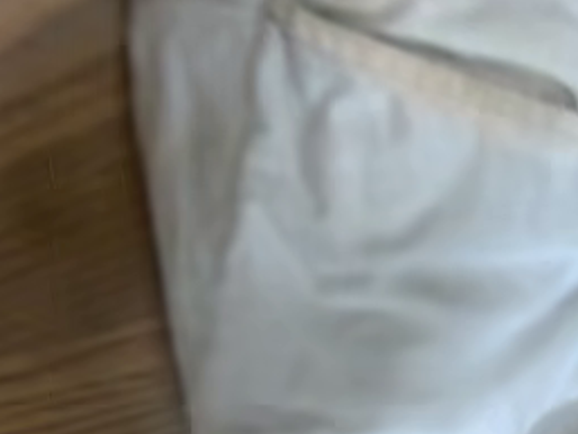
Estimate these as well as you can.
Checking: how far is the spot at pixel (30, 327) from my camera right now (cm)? 26.3 centimetres.
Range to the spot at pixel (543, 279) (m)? 0.234 metres.
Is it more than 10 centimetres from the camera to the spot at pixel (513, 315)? Yes.
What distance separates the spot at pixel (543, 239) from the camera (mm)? 229 millimetres.
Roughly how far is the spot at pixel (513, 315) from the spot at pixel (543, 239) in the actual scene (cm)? 2.7 centimetres.
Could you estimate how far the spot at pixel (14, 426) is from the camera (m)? 0.270 metres.
